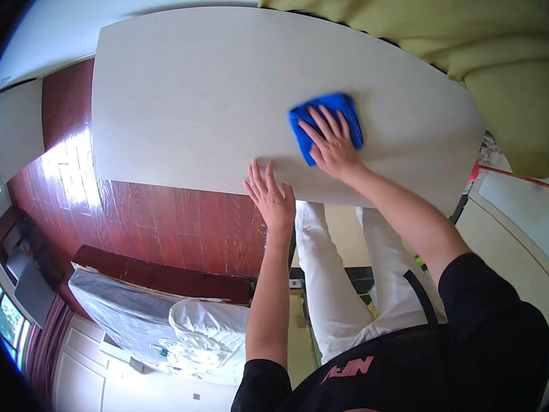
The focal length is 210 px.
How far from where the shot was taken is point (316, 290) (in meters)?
0.536

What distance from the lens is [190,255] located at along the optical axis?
4.260 feet

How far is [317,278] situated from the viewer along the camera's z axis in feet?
1.825

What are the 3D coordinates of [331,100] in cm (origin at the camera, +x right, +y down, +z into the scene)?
(11.7, -22.4, 39.8)

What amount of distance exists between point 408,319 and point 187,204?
111.1cm

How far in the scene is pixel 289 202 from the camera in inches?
18.63

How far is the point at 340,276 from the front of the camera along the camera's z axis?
1.851 ft

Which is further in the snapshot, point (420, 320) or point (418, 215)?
point (420, 320)

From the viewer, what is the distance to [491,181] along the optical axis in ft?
3.093

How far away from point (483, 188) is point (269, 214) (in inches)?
67.06

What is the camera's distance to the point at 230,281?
4.468 feet

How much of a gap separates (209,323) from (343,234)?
903 mm

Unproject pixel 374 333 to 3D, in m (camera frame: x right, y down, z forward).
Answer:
(0.223, 0.301, 0.389)

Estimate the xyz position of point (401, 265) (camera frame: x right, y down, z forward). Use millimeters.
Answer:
(345, 170, 493)

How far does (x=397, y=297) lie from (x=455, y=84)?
61.8cm

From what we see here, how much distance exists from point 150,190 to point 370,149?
3.587ft

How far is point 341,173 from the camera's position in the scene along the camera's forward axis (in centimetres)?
44.1

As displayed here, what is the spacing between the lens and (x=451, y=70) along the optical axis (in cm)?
28.7

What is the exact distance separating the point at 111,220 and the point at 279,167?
1329 mm
